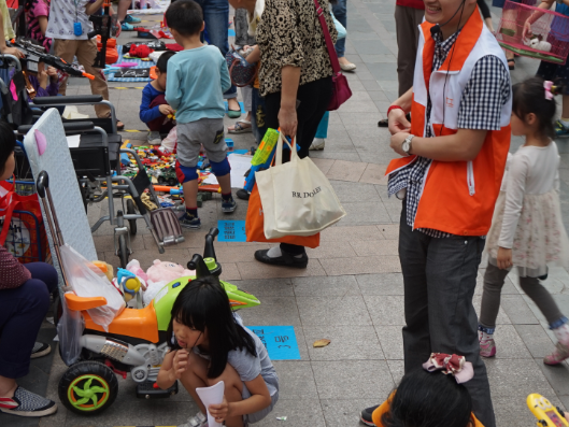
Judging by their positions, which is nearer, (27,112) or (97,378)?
(97,378)

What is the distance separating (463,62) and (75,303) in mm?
2183

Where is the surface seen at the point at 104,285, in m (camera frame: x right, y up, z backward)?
(-0.92, -0.37, -4.48)

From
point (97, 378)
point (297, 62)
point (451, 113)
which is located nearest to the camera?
point (451, 113)

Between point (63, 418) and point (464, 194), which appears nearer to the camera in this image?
point (464, 194)

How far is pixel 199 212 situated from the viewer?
6.53m

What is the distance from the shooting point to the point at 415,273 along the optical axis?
379cm

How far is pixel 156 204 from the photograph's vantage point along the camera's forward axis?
6347 millimetres

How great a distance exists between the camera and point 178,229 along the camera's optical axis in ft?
19.4

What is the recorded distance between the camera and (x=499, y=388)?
450 centimetres

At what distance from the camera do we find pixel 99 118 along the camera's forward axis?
6.16m

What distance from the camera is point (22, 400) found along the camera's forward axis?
13.9 feet

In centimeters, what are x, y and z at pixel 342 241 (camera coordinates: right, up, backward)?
(41, -20, -610)

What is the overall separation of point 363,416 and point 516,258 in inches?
45.4

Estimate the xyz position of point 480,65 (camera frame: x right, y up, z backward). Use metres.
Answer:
(0.76, 0.57, -3.36)

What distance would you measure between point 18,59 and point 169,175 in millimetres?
1763

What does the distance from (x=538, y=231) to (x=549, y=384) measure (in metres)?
0.82

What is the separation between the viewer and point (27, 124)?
578cm

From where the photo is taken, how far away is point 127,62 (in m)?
9.92

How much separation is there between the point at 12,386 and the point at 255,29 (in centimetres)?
357

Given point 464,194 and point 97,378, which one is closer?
point 464,194

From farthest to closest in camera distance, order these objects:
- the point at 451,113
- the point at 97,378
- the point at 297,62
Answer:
the point at 297,62 → the point at 97,378 → the point at 451,113

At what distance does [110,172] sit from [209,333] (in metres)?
2.06
